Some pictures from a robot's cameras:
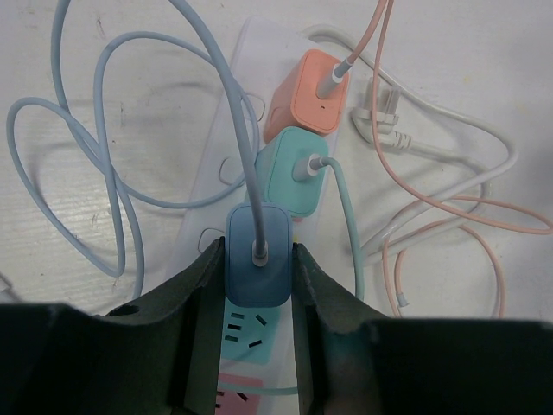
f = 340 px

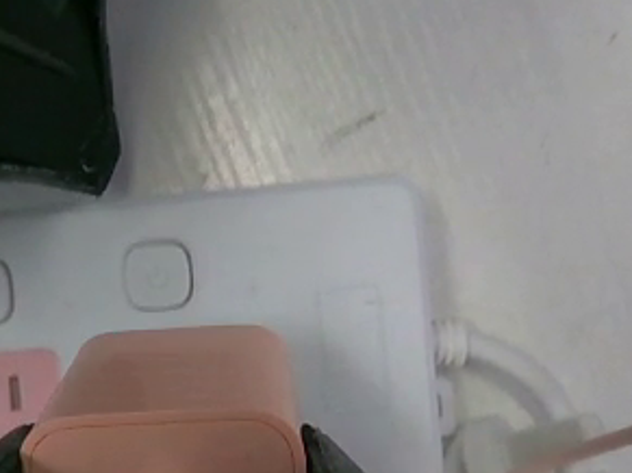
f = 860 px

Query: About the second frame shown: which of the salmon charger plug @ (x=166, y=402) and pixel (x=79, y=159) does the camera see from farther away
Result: Pixel (x=79, y=159) is further.
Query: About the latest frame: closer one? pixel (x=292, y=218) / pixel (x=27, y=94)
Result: Pixel (x=27, y=94) is in front.
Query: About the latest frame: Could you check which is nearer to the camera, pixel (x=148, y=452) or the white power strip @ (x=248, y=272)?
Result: Going with pixel (x=148, y=452).
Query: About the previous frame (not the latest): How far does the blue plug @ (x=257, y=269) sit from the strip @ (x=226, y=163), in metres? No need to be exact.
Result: The distance is about 0.13 meters.
